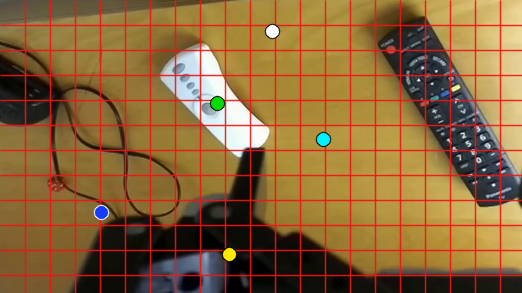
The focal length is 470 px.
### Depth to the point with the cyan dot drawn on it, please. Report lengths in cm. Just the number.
51.9

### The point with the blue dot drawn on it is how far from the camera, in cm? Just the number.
67.8

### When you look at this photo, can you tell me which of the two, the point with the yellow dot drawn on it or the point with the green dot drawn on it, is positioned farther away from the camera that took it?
point with the green dot drawn on it

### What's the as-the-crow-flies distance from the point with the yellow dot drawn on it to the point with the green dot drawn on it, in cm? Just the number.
39.8

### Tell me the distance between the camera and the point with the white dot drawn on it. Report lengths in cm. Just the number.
47.4

